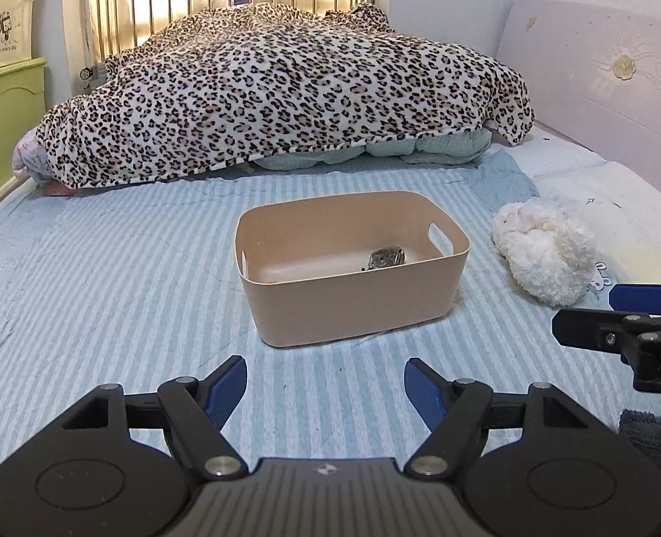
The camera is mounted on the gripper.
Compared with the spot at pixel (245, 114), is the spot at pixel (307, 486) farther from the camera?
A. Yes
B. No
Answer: B.
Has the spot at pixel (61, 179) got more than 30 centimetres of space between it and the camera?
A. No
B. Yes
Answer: B.
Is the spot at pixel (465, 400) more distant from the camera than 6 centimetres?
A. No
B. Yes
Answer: B.
